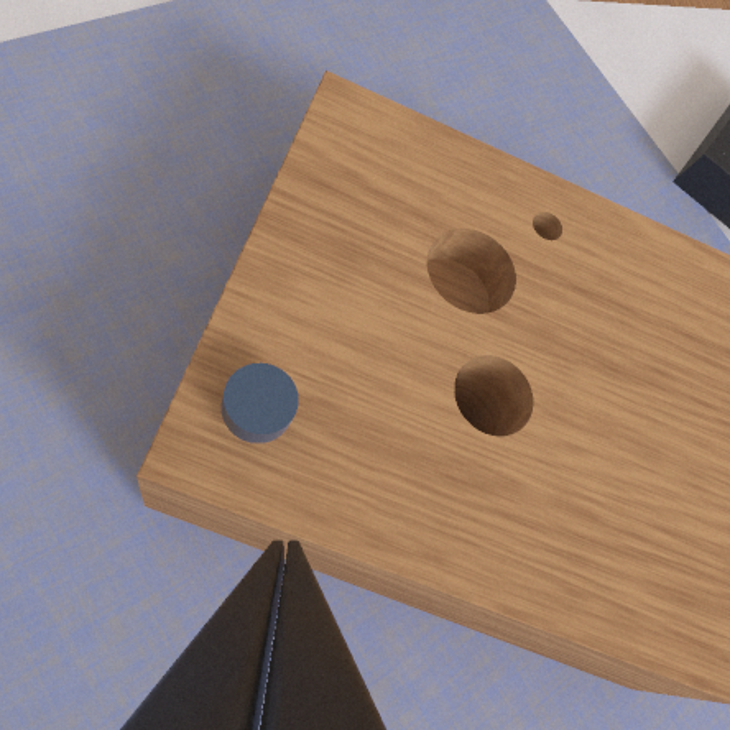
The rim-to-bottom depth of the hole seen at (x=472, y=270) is 18 millimeters.
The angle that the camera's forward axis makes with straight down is 27 deg.
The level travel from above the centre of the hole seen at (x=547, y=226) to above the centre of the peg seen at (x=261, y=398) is 111 millimeters.
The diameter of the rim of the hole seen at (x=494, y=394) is 24 millimeters.
